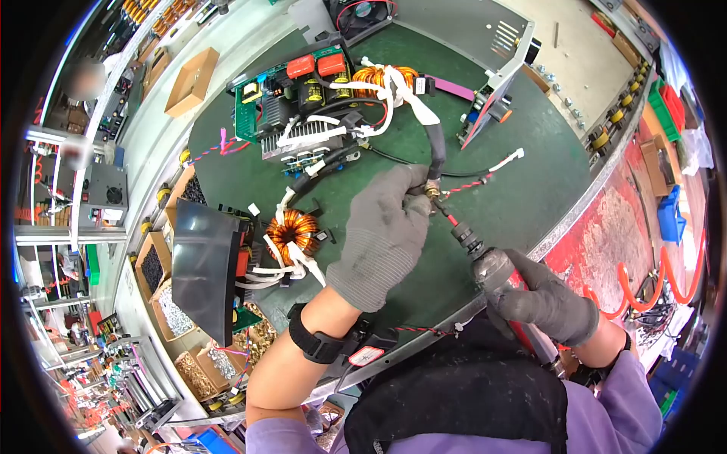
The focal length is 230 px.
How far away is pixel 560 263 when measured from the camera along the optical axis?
0.269 meters

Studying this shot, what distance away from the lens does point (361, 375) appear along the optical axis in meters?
0.310

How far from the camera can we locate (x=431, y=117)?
17.9 centimetres

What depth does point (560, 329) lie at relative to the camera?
14.1 cm

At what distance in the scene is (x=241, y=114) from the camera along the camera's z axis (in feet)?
0.710

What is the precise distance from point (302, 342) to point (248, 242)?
156 millimetres

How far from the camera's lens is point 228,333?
205 millimetres

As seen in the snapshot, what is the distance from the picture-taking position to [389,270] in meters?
0.172

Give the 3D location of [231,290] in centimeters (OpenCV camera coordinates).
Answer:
(-14.4, 6.1, 20.6)

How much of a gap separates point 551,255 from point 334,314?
1.040ft

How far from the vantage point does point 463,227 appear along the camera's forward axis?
8.31 inches

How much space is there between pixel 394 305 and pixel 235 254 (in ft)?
0.676

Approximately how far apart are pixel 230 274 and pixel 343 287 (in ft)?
0.410

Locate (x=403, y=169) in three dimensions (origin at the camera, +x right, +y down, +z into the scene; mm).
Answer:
(30, -56, 203)

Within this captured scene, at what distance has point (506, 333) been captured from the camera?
7.67 inches

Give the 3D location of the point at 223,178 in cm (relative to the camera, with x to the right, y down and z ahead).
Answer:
(-26.5, -9.7, 35.1)

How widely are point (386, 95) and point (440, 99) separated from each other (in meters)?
0.138

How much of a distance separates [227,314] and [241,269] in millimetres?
53
